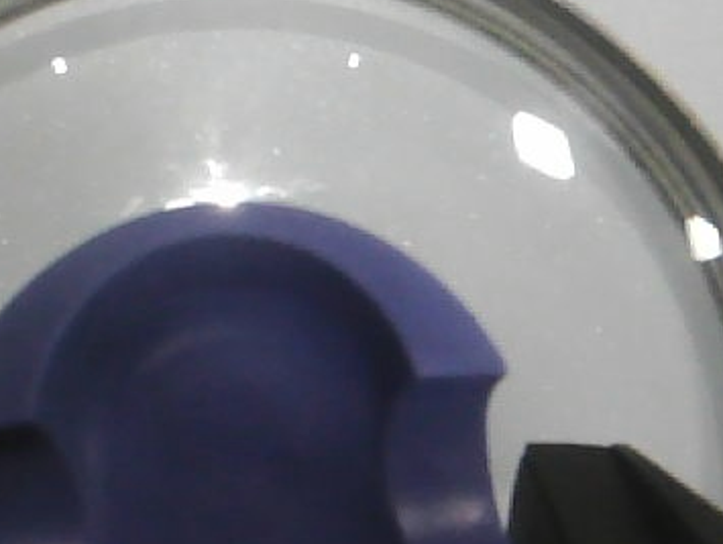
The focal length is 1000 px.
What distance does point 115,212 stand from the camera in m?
0.155

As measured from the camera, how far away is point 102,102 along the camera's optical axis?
156mm

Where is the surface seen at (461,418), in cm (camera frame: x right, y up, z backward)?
(0.9, -1.3, -9.0)

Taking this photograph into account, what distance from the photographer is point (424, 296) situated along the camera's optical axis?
0.305 feet

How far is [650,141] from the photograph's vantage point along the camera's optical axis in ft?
0.537

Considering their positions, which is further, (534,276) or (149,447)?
(534,276)

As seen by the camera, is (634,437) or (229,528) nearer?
(229,528)

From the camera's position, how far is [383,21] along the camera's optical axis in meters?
0.163

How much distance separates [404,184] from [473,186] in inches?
0.44

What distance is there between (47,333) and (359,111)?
0.086 meters

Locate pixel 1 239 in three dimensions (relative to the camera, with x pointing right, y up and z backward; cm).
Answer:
(-5.6, 0.5, -15.2)

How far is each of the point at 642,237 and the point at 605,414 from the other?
2.9cm

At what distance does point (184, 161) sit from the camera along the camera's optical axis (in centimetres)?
15.7

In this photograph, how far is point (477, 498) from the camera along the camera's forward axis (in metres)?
0.091

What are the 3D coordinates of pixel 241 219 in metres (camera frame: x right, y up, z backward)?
(-0.011, 0.005, -0.091)

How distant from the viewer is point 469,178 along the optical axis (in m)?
0.162

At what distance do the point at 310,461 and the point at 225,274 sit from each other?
0.064 feet

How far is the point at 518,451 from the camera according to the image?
0.159 meters

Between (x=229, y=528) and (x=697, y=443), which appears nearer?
(x=229, y=528)

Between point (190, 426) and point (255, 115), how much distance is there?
0.251ft

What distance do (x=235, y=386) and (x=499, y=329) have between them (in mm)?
74
